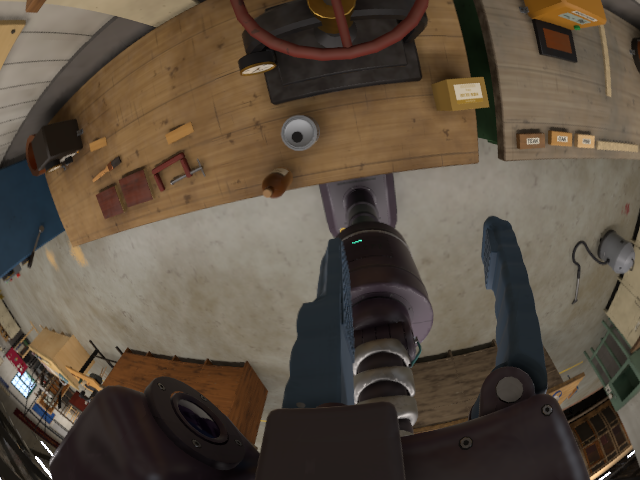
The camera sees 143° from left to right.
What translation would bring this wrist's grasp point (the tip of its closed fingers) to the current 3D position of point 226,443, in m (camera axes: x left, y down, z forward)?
(0.052, 0.055, -0.140)

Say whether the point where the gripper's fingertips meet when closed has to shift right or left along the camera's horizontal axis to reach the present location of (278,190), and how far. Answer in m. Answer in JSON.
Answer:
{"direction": "left", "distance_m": 0.126}

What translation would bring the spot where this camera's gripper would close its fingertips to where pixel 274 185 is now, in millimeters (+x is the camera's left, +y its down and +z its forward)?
(135, -149, 426)

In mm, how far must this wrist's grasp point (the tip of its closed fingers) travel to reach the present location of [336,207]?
1288

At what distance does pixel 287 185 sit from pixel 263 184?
0.233 feet

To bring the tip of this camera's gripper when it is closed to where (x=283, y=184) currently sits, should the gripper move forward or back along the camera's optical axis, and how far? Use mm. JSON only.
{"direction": "forward", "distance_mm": 445}

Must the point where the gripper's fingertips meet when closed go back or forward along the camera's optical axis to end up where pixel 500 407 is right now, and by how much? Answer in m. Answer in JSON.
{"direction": "back", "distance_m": 0.144}

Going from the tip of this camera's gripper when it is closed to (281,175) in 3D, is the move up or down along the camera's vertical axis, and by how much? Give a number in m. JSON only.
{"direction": "up", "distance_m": 0.183}

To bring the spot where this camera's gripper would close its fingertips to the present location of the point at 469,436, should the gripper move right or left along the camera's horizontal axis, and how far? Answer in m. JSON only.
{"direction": "right", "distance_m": 0.021}

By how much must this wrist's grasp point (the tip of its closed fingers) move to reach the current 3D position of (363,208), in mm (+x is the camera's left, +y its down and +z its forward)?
(-177, -156, 950)

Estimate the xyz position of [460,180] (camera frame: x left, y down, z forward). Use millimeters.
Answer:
(-936, -396, 1506)

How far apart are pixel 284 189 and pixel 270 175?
2.05 inches

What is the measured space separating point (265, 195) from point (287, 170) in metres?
0.152

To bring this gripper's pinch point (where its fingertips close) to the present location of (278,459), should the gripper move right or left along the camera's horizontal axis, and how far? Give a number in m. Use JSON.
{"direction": "left", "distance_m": 0.029}

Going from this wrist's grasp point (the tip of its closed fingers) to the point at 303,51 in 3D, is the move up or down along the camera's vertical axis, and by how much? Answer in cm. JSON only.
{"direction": "up", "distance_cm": 24.9}

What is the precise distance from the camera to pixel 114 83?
0.616 m

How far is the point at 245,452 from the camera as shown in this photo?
6.9 centimetres

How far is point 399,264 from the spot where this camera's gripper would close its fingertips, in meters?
0.448

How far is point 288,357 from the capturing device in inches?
97.36

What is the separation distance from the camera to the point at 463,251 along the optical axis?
1.741 meters
